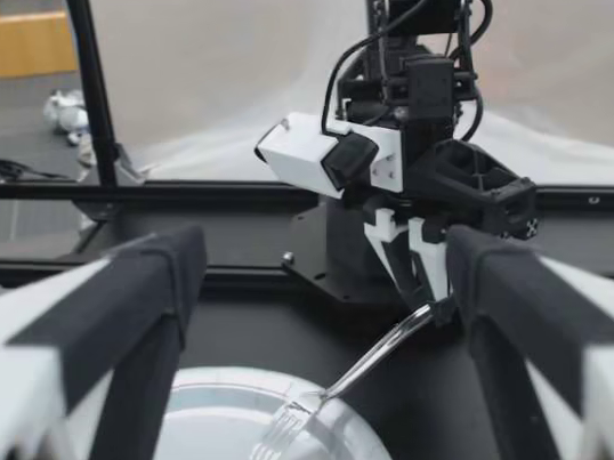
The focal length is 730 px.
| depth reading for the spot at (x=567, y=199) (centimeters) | 75.4 |
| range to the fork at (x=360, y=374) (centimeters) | 52.0 |
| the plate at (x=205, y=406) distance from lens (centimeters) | 51.4 |
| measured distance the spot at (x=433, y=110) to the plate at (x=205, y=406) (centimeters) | 26.0 |
